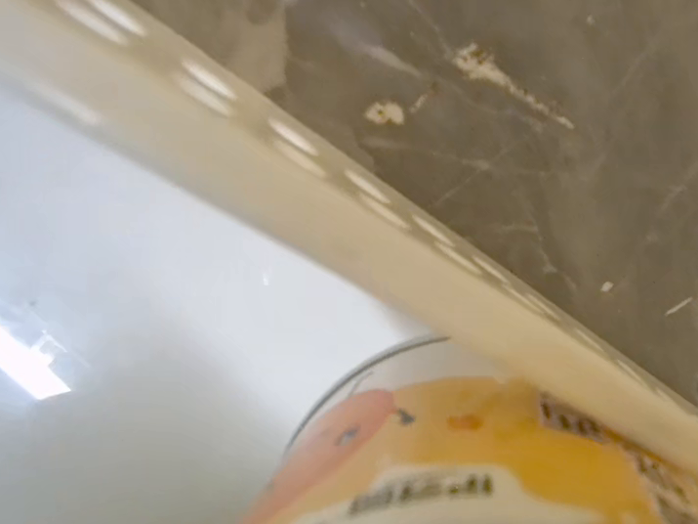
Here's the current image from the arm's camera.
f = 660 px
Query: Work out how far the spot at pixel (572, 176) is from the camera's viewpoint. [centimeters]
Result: Approximately 14.2 centimetres.
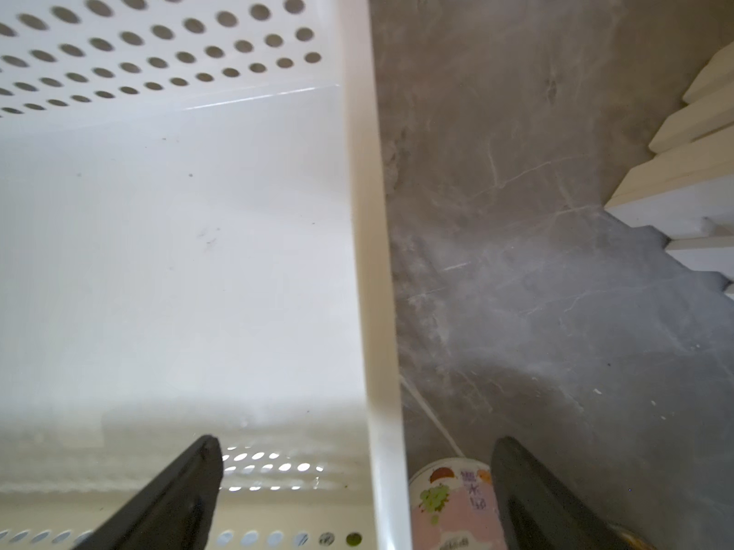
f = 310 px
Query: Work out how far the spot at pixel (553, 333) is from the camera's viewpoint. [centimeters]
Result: Approximately 18.4 centimetres.
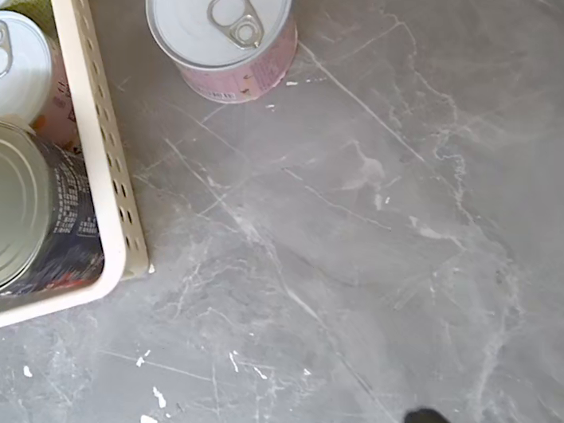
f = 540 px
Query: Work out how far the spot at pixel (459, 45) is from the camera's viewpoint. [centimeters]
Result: Approximately 32.2 centimetres.
